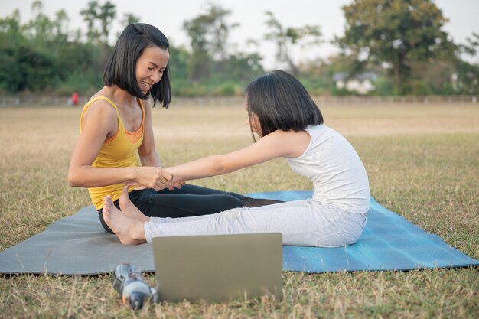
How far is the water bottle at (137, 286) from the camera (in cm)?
229.1
